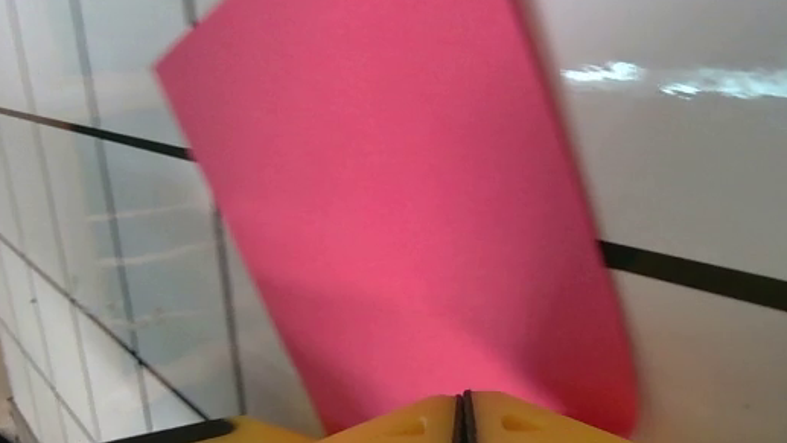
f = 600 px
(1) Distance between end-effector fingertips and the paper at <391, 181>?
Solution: Roughly 2 in
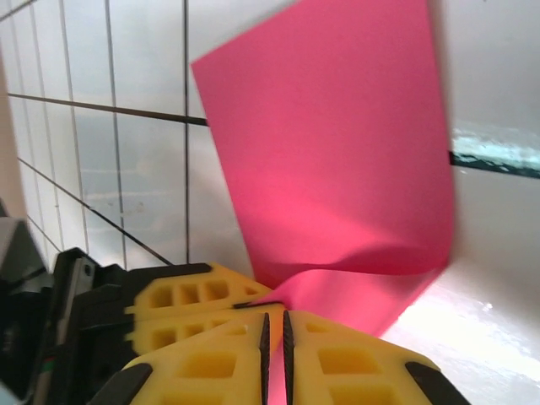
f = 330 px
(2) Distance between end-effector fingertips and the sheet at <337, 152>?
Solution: Roughly 3 in
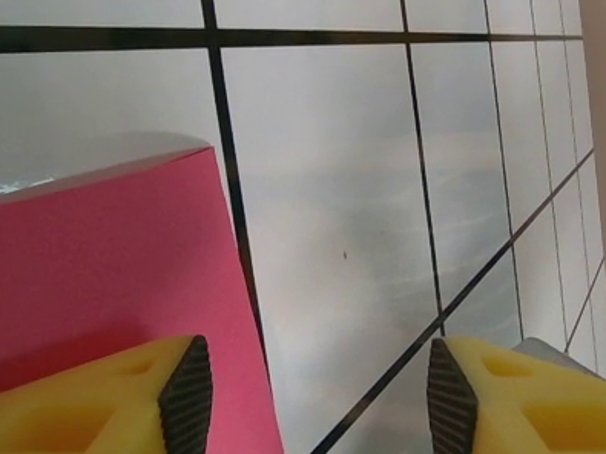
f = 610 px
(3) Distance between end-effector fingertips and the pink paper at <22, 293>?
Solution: Roughly 2 in
